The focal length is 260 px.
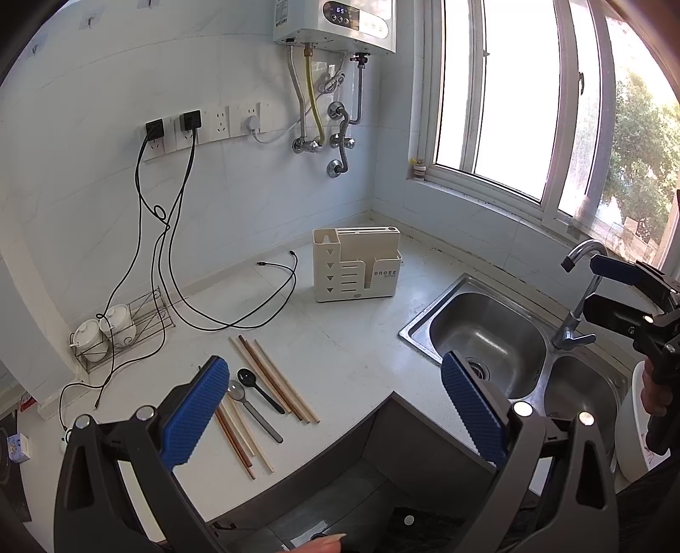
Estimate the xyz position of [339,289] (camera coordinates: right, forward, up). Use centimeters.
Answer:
(0.8, 64.5, -1.1)

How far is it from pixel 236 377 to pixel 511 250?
2.765ft

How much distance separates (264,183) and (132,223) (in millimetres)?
385

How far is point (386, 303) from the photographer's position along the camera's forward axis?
2.187ft

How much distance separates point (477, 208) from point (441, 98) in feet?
1.376

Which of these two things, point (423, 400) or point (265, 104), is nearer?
point (423, 400)

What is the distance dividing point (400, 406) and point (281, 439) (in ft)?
0.793

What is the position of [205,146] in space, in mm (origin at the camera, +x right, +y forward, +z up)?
(-323, 519, 342)

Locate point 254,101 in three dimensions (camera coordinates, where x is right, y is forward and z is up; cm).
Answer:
(-21.2, 53.2, 47.6)

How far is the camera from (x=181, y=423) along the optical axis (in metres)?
0.066

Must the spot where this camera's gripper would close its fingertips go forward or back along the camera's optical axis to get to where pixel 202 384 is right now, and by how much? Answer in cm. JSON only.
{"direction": "back", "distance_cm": 4.7}

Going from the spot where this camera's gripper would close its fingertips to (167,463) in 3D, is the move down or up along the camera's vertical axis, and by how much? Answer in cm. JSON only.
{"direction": "down", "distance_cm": 1.8}

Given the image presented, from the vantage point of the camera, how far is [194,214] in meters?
0.593

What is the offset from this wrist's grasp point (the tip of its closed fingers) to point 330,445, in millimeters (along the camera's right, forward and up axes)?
(-11, 254, -236)

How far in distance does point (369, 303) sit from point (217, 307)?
15.90 inches

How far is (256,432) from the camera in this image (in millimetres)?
392

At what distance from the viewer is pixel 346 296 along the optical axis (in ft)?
2.168

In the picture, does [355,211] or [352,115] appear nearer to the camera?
[352,115]

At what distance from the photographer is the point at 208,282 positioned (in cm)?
70.9

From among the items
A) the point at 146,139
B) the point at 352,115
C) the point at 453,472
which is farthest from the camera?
the point at 352,115

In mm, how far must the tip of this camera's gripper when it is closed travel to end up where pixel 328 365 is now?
405

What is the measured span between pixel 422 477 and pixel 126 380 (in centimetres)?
89.5

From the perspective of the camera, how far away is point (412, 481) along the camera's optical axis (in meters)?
0.719

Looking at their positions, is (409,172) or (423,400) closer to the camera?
(423,400)

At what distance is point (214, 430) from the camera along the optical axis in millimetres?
384

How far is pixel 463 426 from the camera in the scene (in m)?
0.394

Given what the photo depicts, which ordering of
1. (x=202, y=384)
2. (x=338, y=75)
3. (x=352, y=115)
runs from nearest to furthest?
1. (x=202, y=384)
2. (x=338, y=75)
3. (x=352, y=115)
